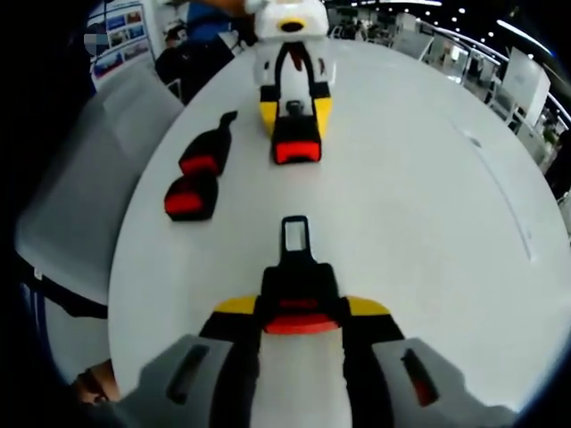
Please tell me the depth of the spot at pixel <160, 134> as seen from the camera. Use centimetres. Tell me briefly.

Looks like 29.3 centimetres.

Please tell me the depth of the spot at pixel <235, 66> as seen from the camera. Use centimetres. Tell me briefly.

Looks like 52.8 centimetres.

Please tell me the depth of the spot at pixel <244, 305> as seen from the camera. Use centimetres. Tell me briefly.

Looks like 9.1 centimetres.

